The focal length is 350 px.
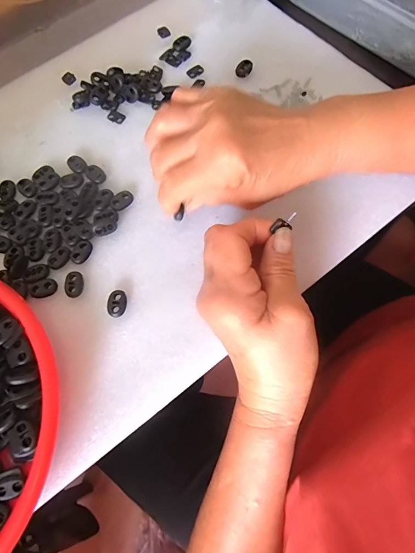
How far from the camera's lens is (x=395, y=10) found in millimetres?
334

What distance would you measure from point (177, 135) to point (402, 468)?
0.25 meters

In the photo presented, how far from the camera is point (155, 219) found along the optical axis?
1.023ft

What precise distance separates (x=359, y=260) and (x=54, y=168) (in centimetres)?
42.4

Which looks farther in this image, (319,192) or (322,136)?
(319,192)

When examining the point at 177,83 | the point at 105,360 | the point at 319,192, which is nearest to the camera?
the point at 105,360

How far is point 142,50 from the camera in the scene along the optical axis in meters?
0.38

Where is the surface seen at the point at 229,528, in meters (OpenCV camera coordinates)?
(0.014, 0.167, 0.233)

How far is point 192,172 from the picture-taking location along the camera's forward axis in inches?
9.29

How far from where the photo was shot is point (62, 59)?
377mm

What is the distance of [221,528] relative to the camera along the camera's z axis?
235mm

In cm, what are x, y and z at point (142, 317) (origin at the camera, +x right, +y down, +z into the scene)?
(-5.2, 3.3, 28.4)

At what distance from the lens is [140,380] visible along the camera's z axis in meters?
0.27

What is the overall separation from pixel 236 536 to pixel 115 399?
0.12m

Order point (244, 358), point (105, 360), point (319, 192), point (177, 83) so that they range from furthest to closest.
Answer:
point (177, 83) → point (319, 192) → point (105, 360) → point (244, 358)

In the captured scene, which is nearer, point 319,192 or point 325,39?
point 319,192

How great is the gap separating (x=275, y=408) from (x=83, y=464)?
0.14 metres

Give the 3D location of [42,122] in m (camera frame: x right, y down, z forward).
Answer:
(-0.168, -0.157, 0.360)

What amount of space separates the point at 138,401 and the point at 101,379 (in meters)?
0.03

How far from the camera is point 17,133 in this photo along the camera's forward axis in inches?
13.94

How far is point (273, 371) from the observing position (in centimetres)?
21.8

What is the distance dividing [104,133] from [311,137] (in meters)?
0.21

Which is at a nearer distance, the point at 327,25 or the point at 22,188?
the point at 22,188
